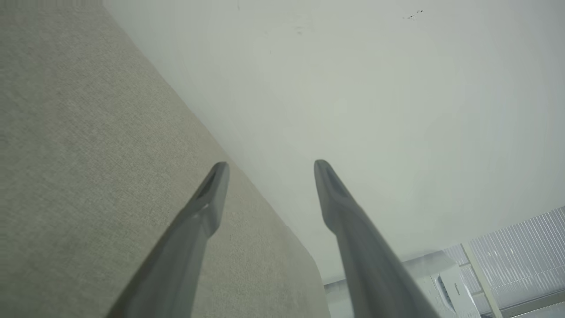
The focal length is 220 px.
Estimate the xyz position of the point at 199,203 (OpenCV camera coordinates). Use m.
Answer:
(-0.031, 0.019, 0.081)

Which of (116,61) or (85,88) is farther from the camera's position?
(116,61)

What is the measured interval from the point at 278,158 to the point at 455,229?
100.3 centimetres

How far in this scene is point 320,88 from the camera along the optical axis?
0.577 metres

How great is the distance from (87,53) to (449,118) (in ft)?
2.874

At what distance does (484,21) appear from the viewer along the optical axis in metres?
0.511

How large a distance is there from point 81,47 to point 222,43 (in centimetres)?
31.1

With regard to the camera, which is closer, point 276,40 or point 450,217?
point 276,40

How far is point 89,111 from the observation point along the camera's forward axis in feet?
0.655

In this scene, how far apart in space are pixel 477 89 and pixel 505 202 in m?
0.697

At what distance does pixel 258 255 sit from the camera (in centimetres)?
36.3

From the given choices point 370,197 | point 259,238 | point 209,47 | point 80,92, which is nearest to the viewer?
point 80,92

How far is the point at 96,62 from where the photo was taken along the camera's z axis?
0.772 ft

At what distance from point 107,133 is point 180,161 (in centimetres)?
9.5

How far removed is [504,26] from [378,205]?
68.0 centimetres

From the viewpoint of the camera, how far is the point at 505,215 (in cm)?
97.1

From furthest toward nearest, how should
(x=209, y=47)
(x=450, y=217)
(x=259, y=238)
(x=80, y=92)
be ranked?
(x=450, y=217)
(x=209, y=47)
(x=259, y=238)
(x=80, y=92)

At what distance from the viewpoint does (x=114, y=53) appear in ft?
0.897

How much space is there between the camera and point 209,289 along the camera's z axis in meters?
0.237

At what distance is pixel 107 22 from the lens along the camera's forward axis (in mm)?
294

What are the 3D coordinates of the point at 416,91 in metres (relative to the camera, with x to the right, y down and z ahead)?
(0.388, -0.175, 0.609)

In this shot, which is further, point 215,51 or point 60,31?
point 215,51

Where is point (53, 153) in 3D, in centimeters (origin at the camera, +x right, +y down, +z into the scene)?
(-17.4, 0.1, 15.6)
